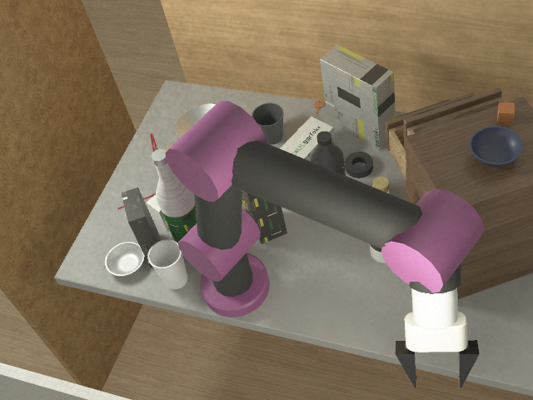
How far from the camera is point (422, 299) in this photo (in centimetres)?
119.5

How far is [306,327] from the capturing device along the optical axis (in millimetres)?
1546

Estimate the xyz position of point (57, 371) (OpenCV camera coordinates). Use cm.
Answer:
(-66.7, 54.5, 245.6)

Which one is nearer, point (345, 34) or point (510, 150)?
point (510, 150)

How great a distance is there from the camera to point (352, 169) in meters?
1.75

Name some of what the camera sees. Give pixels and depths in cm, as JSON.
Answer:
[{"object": "box", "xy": [140, 220], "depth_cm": 156.5}, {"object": "cube", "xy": [505, 112], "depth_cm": 137.1}]

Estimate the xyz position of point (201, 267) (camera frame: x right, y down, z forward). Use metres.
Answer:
(-0.126, 0.131, 1.486)

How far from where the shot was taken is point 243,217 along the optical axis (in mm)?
1457

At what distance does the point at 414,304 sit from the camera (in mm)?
1218

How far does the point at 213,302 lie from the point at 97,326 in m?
0.84

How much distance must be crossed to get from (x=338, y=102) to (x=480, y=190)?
1.831 ft

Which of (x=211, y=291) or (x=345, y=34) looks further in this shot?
(x=345, y=34)

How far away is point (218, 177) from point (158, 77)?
217.3cm

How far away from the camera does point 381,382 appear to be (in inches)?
89.29

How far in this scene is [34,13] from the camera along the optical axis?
177.2 cm

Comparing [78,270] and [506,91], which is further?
[506,91]

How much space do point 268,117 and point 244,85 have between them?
0.31 m

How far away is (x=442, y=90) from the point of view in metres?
1.91
